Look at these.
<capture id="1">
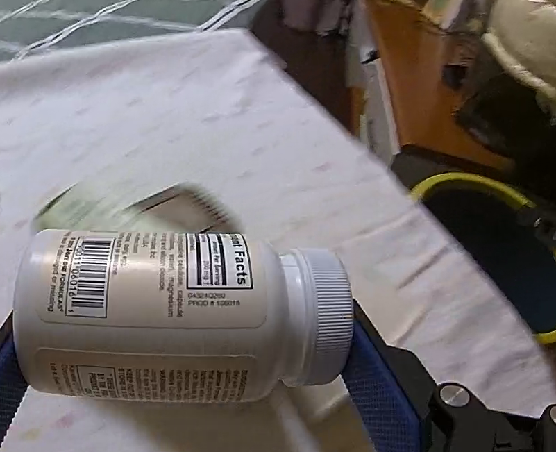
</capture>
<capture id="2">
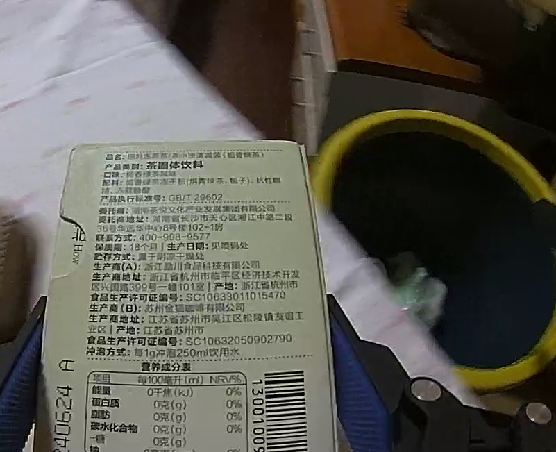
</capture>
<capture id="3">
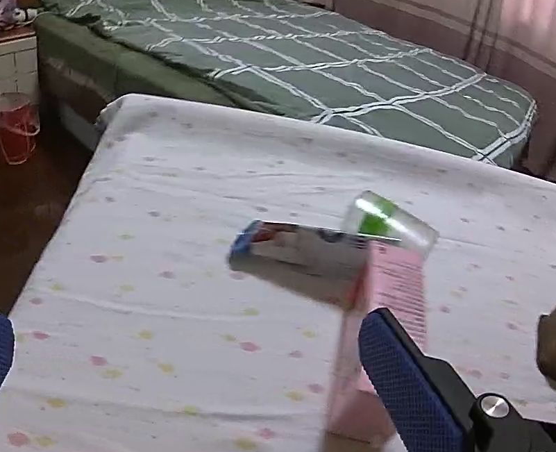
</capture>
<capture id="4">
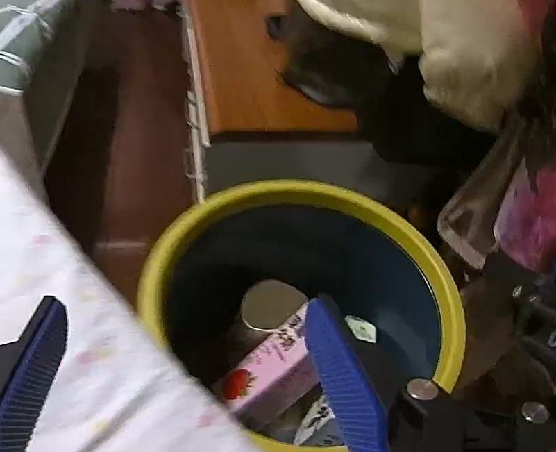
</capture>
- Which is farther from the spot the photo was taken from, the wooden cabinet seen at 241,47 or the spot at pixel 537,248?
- the wooden cabinet seen at 241,47
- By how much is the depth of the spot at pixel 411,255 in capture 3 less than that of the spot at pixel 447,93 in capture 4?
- 47 mm
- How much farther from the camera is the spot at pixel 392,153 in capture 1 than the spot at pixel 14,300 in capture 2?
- 662 mm
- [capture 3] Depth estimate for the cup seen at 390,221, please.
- approx. 319 mm
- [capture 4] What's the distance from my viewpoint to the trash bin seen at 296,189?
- approx. 368 mm
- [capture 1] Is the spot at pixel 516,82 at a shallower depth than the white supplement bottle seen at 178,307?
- no
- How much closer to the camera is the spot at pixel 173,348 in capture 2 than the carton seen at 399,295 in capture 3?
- 159 mm
